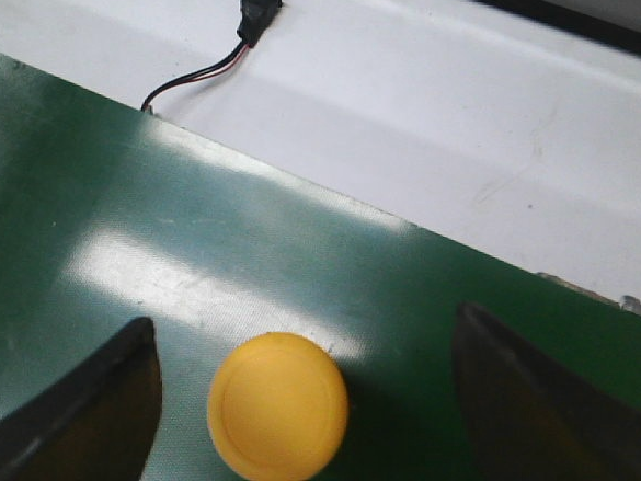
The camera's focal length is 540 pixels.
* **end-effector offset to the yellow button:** 9mm left, 23mm down, 11mm forward
